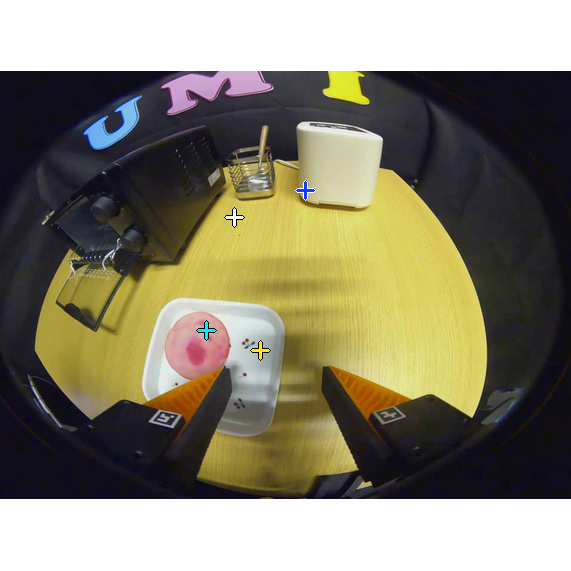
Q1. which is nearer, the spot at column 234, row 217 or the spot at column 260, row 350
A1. spot at column 260, row 350

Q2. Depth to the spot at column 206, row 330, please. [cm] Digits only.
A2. 20.5

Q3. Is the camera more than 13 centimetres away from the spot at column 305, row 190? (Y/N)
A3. Y.

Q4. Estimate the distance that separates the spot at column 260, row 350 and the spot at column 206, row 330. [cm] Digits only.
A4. 6.9

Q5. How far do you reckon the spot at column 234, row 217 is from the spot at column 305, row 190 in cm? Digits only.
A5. 13.2

